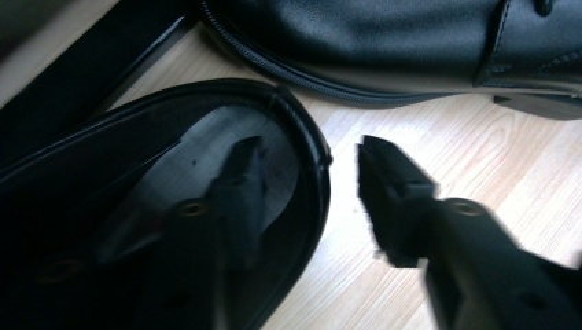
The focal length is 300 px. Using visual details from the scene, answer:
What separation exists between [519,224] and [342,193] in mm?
135

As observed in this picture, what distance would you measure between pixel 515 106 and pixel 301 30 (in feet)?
0.532

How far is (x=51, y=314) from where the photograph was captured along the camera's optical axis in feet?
0.163

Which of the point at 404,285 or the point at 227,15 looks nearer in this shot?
the point at 227,15

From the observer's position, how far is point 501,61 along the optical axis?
137 mm

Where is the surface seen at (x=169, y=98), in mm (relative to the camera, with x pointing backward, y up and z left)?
(-128, 29, 52)

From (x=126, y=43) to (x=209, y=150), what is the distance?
2.66 inches

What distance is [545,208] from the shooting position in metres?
0.214

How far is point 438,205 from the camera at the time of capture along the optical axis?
78 millimetres

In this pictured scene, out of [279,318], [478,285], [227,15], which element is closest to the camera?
[478,285]

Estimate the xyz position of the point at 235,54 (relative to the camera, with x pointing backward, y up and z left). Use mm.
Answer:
(-155, 58, 29)

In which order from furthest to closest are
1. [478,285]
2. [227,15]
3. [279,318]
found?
[279,318]
[227,15]
[478,285]

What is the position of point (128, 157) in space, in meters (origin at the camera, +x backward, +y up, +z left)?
(-0.144, 0.004, 0.079)

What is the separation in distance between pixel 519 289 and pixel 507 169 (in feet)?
0.633

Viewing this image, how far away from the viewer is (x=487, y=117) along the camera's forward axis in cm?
20.4

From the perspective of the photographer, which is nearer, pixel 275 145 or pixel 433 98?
pixel 275 145

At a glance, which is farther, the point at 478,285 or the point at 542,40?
the point at 542,40

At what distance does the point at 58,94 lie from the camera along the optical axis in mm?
145

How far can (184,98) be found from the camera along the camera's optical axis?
0.129 meters

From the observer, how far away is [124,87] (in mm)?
155

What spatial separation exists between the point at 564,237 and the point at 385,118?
0.542 ft

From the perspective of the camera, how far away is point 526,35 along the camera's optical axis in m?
0.132

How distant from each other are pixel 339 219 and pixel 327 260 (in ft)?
0.085
